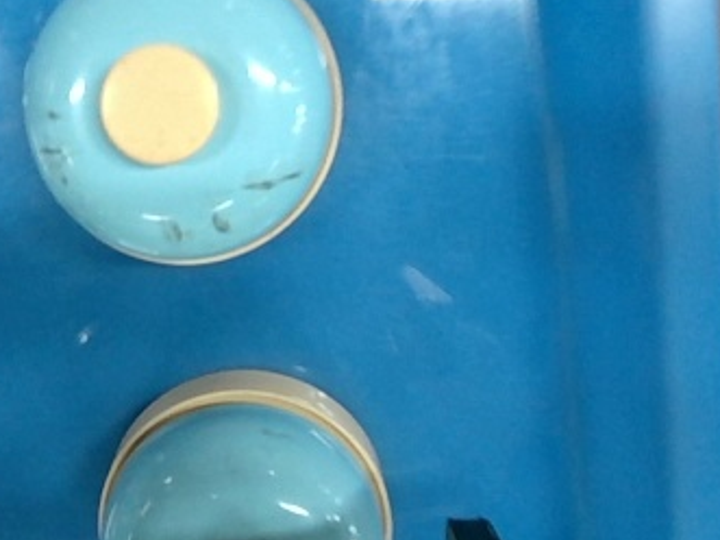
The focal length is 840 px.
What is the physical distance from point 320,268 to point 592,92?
0.217 feet

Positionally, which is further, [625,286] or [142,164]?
[625,286]

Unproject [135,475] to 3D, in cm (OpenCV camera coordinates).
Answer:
(-4.5, 4.1, 16.6)

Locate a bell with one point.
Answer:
[244, 512]

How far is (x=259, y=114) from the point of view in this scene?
5.71 inches

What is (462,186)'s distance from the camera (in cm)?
18.6

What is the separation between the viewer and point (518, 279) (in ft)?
0.625

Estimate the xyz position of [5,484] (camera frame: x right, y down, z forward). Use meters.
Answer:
(-0.082, 0.050, 0.189)

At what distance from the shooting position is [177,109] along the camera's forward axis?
0.135 metres

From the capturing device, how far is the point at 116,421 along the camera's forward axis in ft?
0.619

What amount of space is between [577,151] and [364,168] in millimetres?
44

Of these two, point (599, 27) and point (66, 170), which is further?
point (599, 27)

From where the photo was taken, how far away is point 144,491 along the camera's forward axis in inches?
6.42

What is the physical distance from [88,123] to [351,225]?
6.6 centimetres

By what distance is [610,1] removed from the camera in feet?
0.527

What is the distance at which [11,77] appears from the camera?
0.172 metres

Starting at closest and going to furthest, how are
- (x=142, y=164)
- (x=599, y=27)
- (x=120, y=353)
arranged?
(x=142, y=164) < (x=599, y=27) < (x=120, y=353)

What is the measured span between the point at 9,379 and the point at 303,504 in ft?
0.245
